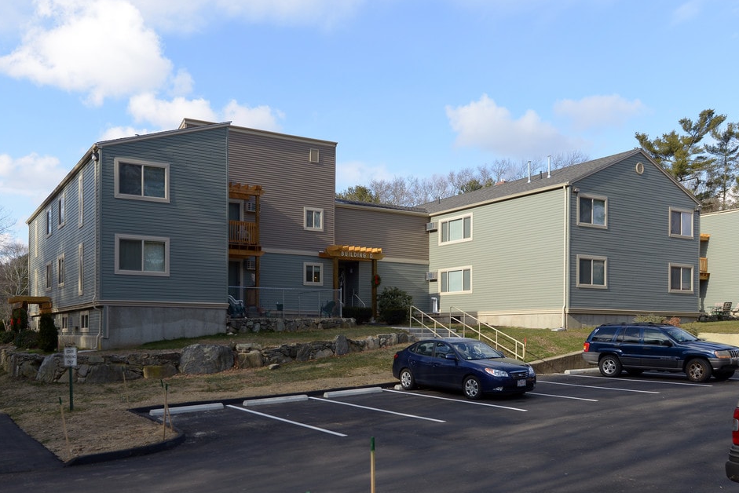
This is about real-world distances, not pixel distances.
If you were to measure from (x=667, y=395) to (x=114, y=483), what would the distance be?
42.9ft

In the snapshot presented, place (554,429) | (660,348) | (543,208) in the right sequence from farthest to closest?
(543,208), (660,348), (554,429)

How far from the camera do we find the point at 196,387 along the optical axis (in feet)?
63.2

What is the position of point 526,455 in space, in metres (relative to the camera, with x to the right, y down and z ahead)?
(2.38, 3.18, 10.54)

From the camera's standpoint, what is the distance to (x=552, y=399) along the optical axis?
54.3ft

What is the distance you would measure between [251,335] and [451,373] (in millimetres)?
11233

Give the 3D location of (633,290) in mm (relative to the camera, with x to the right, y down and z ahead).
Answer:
(12660, 2090, 33305)

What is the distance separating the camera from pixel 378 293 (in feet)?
116

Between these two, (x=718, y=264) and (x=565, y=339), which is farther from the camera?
(x=718, y=264)

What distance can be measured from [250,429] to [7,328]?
35344mm

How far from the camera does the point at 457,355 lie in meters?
17.5

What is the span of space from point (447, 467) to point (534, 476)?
1.27m

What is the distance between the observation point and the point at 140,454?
11392 mm

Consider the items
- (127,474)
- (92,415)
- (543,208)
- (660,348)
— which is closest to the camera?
(127,474)

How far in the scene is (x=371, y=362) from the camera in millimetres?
22981

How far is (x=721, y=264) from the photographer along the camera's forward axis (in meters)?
41.8

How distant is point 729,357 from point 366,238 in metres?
19.9

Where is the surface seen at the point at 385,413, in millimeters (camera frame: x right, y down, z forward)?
(354, 3594, 14927)

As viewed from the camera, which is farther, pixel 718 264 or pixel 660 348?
pixel 718 264

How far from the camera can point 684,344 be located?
20.4 metres

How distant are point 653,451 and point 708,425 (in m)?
2.74

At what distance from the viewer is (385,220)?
37062 millimetres

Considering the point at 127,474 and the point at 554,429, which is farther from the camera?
the point at 554,429
